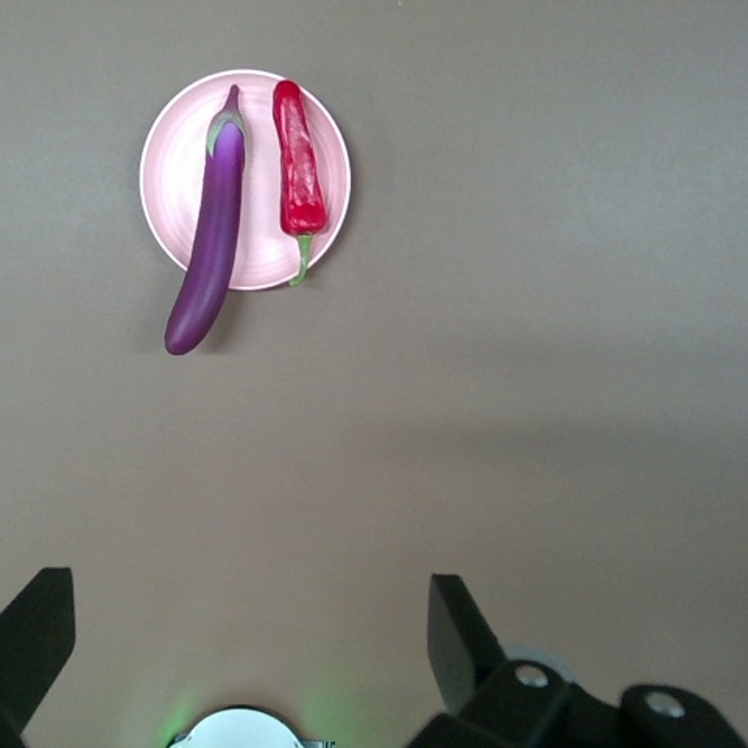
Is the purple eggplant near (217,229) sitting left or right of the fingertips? left
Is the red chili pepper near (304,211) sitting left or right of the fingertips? right
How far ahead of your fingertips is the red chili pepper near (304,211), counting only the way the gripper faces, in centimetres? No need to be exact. 40
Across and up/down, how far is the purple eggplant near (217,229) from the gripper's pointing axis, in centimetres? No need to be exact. left 6 and up 16
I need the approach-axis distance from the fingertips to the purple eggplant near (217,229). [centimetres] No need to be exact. 39
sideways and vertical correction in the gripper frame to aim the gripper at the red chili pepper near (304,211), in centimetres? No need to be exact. right 2 and up 18
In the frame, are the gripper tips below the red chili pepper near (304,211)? yes
